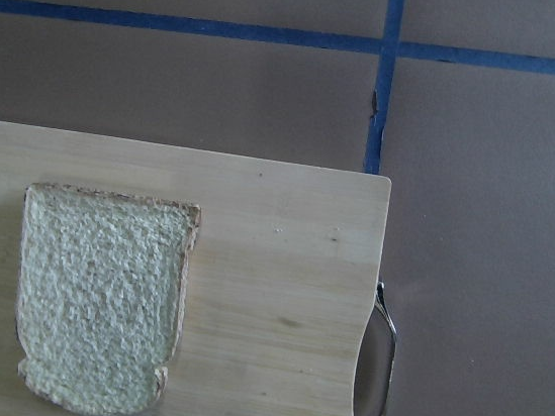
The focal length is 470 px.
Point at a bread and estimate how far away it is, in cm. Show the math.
Location: (104, 255)
Edge pixels: (82, 414), (114, 194)
Span in pixels = sqrt((114 - 82)^2 + (414 - 194)^2) = 222 px
Actual span ≈ 14.5 cm
Distance from the camera = focal length * actual span / span in pixels = 470 * 14.5 / 222 = 30.7 cm
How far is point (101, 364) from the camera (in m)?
0.30
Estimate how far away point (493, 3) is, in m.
0.30
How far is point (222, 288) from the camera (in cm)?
30.1
